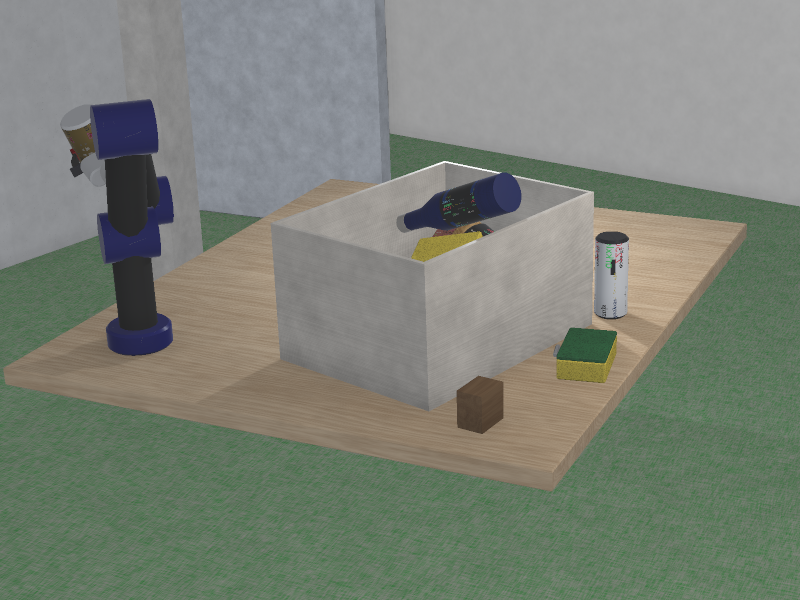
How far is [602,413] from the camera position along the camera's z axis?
202.7 cm

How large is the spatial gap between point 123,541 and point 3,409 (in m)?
0.83

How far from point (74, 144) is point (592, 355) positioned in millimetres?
1022

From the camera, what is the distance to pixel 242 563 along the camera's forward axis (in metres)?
3.10

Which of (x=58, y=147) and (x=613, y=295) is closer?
(x=613, y=295)

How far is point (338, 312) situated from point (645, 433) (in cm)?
168.7

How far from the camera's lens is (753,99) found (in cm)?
520.8

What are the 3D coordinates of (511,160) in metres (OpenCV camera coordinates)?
(0.455, -0.569, 5.904)

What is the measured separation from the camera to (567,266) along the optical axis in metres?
2.22

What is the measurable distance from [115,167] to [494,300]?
58.2cm

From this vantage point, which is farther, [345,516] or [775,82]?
[775,82]

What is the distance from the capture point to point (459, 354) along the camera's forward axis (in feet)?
6.75

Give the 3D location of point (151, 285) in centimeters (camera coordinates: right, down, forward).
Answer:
(-38.6, -2.3, 225.0)

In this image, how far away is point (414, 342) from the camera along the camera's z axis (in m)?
2.01

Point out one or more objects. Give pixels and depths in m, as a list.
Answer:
- can (611, 275): 2.289 m
- sponge (586, 355): 2.099 m

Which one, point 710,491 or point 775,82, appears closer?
point 710,491

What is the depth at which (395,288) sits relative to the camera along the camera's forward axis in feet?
6.57

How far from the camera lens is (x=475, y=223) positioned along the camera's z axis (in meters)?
2.24
